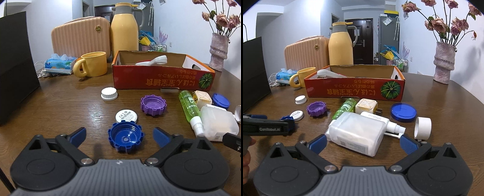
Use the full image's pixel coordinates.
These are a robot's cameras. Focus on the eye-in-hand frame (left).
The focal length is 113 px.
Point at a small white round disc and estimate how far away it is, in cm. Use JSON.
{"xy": [126, 116], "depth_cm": 21.1}
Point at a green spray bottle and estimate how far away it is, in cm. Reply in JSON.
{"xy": [188, 105], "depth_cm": 19.8}
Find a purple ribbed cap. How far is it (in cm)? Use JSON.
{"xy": [153, 104], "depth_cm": 23.6}
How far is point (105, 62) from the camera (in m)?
0.401
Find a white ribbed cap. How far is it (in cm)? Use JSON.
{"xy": [109, 93], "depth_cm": 26.9}
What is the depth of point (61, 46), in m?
0.467
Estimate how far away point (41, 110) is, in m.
0.249
